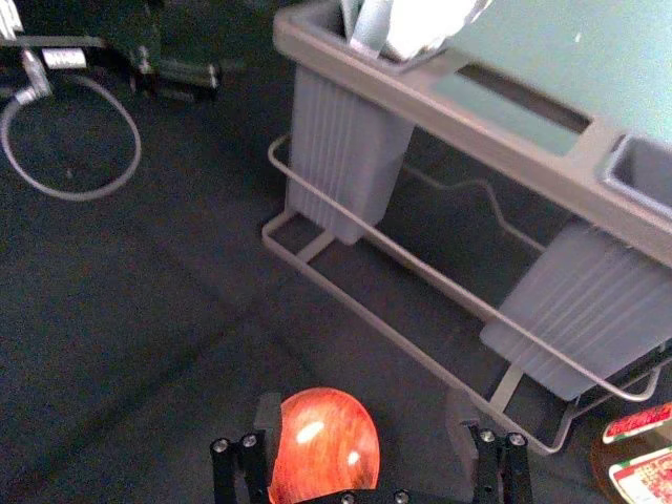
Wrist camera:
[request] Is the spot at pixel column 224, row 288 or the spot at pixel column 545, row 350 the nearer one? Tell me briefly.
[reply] The spot at pixel column 545, row 350 sits closer.
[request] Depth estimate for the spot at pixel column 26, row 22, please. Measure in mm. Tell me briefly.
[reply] Estimated at 242 mm.
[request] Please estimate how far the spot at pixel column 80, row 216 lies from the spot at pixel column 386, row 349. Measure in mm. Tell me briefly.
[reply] Roughly 247 mm in a straight line.
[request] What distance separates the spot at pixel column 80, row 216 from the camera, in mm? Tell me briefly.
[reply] It's about 310 mm away.
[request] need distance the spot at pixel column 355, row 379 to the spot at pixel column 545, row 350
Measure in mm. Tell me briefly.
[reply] About 113 mm.
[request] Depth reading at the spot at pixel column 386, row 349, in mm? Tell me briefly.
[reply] 279 mm.
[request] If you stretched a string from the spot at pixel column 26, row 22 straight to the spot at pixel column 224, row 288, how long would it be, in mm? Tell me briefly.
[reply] 197 mm
